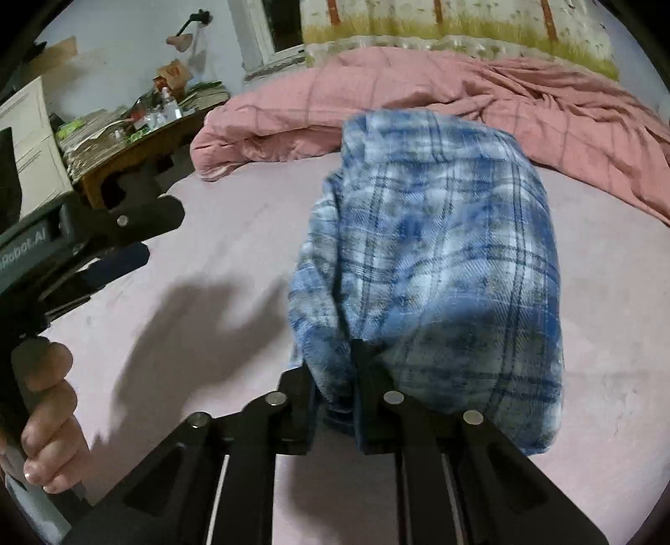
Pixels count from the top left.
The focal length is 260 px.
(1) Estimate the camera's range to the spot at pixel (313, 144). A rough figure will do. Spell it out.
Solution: Four hundred seventy-one millimetres
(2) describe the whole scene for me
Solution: A hand-held black gripper has hold of a blue plaid piece of fabric above a bed with a pale pink sheet. A darker pink cover is bunched up at the far side of the bed, near a patterned curtain. On the left there's a cluttered wooden table and a wall lamp.
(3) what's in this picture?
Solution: A black gripper is holding a folded blue and white plaid cloth over a bed, with a hand visible at the left edge.
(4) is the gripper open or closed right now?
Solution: It's mostly closed, with its jaws pinching the edge of the plaid cloth.
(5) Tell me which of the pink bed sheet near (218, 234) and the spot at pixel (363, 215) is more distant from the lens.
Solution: The pink bed sheet near (218, 234)
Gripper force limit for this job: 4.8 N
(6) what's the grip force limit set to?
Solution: The grip force limit is 4.8 N.
